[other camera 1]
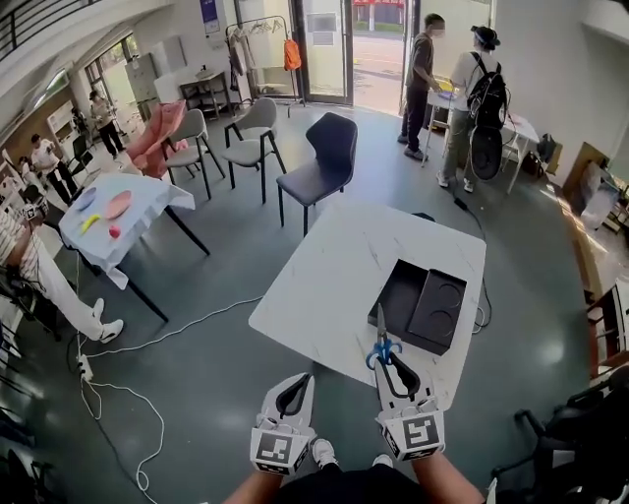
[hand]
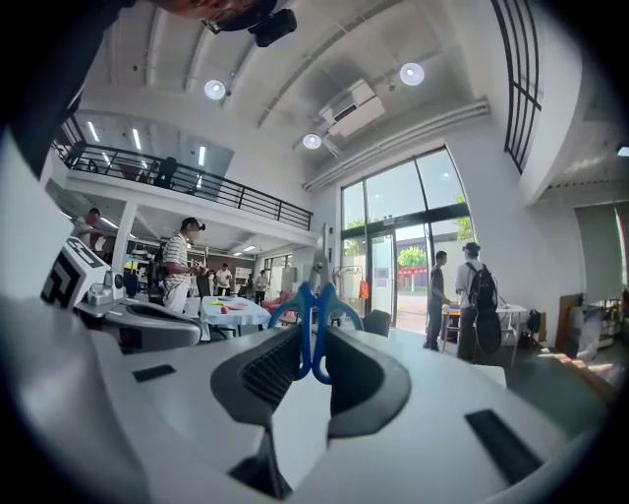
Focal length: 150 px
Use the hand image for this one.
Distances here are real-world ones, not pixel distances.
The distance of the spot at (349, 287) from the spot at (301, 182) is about 4.09 m.
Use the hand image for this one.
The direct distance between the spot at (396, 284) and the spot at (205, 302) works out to 3.69 m.
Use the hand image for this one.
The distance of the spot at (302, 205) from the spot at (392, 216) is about 3.09 m.
